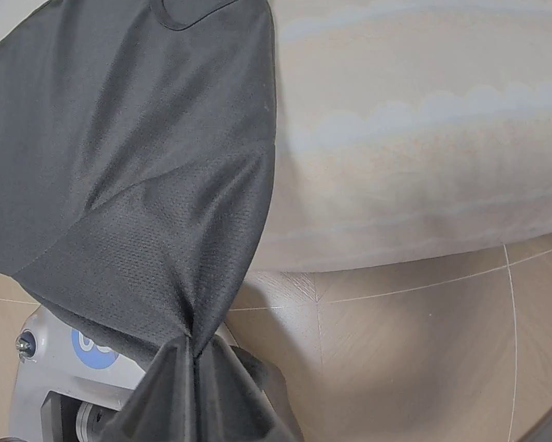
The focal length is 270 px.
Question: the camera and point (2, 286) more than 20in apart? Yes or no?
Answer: yes

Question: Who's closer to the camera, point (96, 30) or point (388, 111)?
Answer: point (388, 111)

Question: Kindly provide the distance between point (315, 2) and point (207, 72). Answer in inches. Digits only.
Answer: 3.7

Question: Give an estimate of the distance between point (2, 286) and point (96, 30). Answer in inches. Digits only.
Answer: 40.2

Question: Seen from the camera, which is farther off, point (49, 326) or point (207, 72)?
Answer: point (49, 326)

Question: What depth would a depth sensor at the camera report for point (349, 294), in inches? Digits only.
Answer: 20.4

